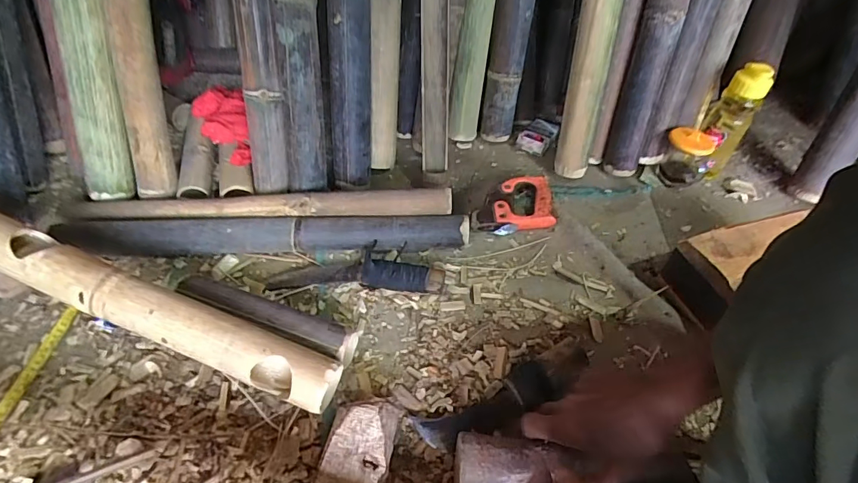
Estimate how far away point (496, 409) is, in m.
0.555
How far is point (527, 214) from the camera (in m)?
0.794
